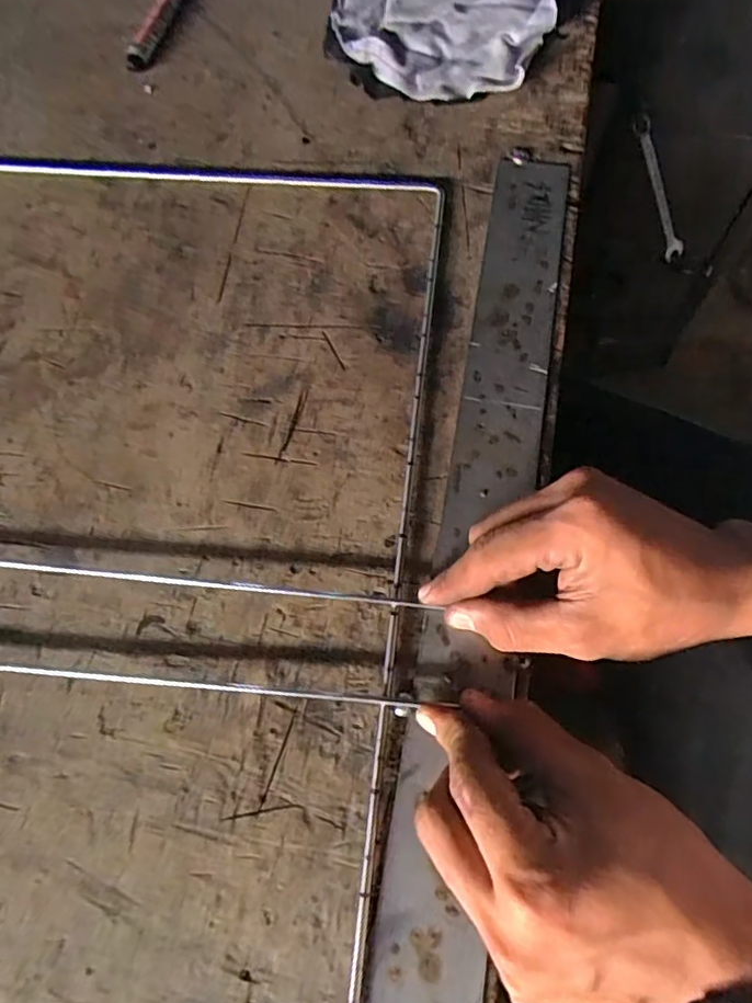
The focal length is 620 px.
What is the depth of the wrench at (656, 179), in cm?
56.9
